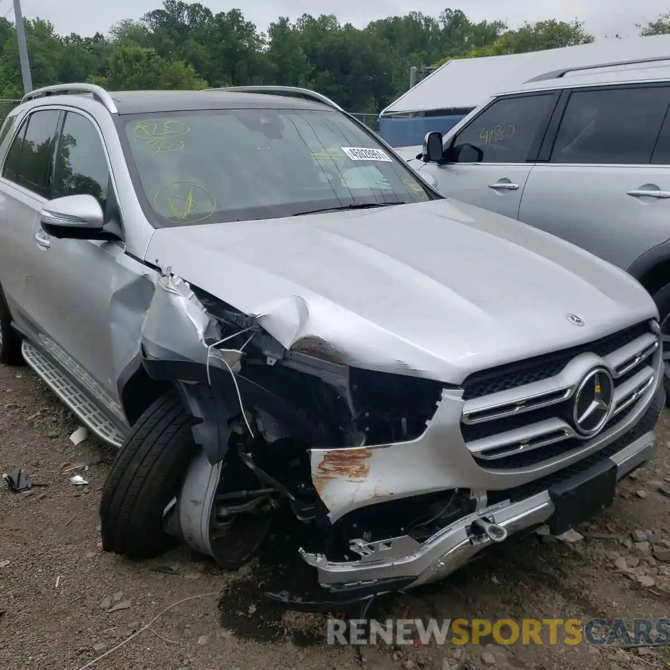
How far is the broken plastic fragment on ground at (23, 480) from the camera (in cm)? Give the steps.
Opposite edges: (11, 492), (47, 482)
Actual size ≈ 18.3 cm
Size in the image = √((47 − 11)² + (492 − 482)²) = 37 px
Focal length ≈ 700 px
Distance = focal length × actual size ÷ size in the image = 700 × 18.3 ÷ 37 = 346.2 cm
